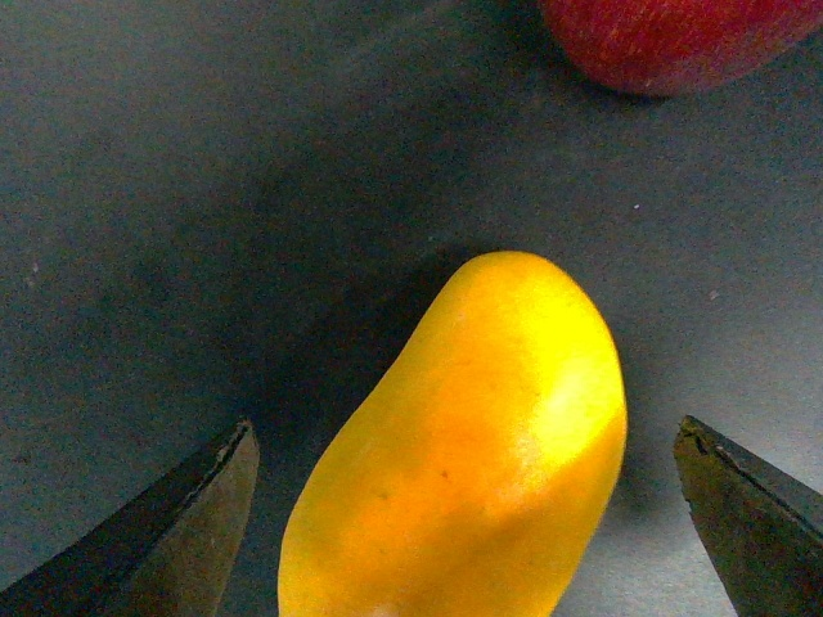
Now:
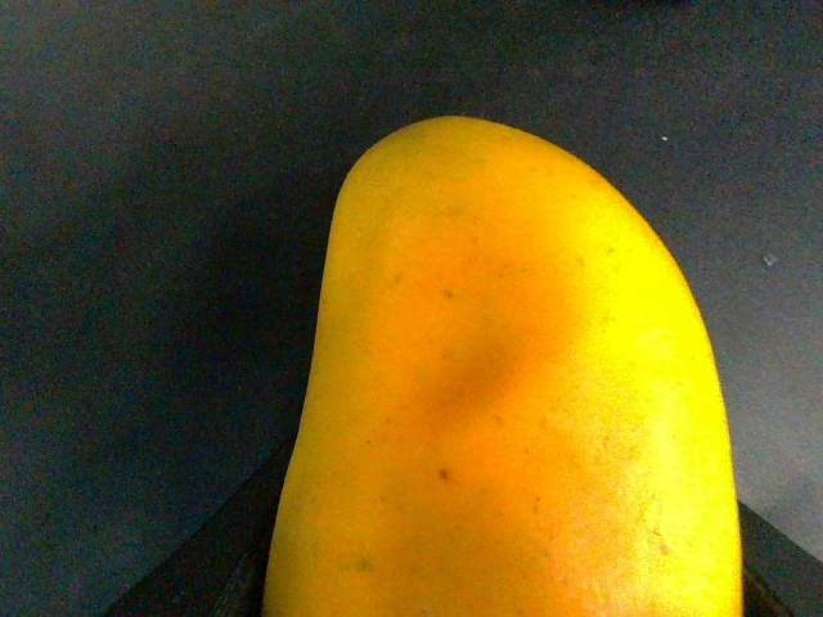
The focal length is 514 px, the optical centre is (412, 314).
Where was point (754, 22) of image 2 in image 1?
[701, 120]
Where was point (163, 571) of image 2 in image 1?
on the gripper
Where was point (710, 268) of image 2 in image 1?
[669, 299]
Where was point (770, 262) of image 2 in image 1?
[714, 296]
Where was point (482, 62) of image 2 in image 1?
[503, 151]
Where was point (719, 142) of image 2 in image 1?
[676, 207]
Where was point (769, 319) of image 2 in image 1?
[712, 337]
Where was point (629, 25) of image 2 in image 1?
[610, 122]
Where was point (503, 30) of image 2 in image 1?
[518, 127]
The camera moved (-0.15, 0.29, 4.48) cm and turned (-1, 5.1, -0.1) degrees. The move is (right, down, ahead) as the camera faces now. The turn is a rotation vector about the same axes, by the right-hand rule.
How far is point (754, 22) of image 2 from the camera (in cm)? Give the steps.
Same point in image 1: (701, 120)
Lens distortion: small
With the camera's turn undone = (701, 120) rotated by (1, -5.1, 0.1) degrees = (645, 119)
Shift in x = 645 − 754 = -109 px
Pixels from centre = 645 − 412 = 233 px
Depth = (focal length × move right − pixels from centre × move ahead) / shift = (514 × (-0.15) − 233 × 4.48) / (-109) = (-77.1 − 1043.84) / (-109) = -1120.94 / (-109) = 10.3 cm
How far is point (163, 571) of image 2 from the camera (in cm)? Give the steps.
Same point in image 1: it moves with the camera, so can't triangulate
Depth ≈ 6.3 cm
